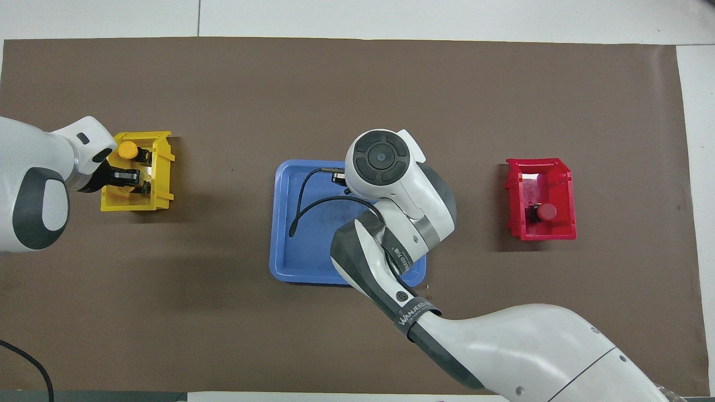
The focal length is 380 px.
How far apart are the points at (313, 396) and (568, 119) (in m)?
0.837
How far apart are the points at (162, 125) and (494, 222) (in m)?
0.784
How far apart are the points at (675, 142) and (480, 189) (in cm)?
46.5
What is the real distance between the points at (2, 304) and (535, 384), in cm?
105.9
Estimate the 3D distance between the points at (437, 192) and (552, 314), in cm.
19.2
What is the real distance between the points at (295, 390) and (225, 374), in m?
0.152
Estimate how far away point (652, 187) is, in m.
0.860
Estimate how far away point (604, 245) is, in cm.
84.5
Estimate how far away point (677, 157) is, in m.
0.873
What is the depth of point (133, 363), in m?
0.812
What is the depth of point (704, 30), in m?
0.898
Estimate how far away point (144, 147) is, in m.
0.838
